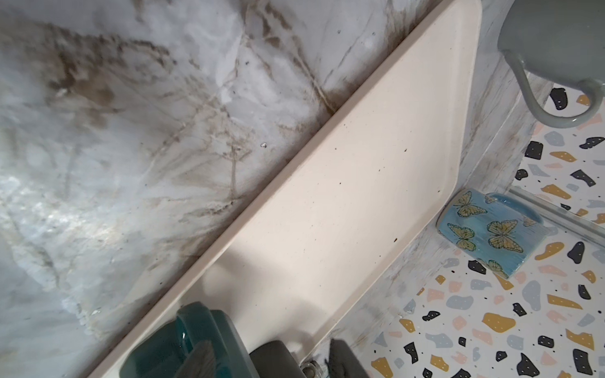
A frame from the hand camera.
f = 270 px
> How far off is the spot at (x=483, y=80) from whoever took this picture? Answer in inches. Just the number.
12.0
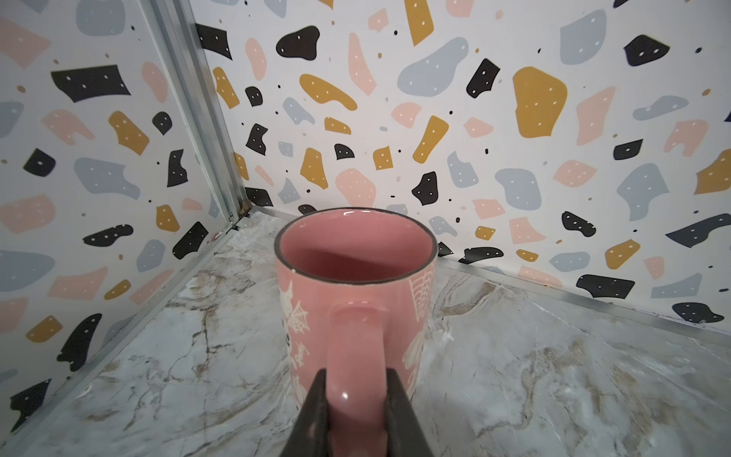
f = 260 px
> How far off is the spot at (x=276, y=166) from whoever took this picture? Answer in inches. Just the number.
14.1
